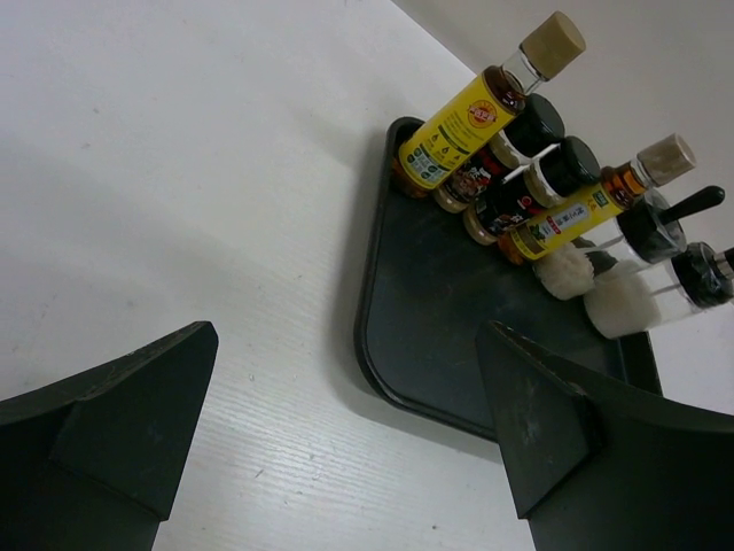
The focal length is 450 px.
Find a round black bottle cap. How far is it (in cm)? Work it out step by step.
Location: (539, 126)
Edge pixels: (515, 147), (554, 108)
Size in pixels = √((554 - 515)² + (147 - 108)²) = 55 px
True size ≈ 3.9 cm
Depth = focal length · true size / size in pixels = 450 · 3.9 / 55 = 31.9 cm
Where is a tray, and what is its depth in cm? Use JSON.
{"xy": [434, 284], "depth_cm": 33.4}
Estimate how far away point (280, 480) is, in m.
0.215
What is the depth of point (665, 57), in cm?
48.9
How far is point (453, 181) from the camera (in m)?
0.357
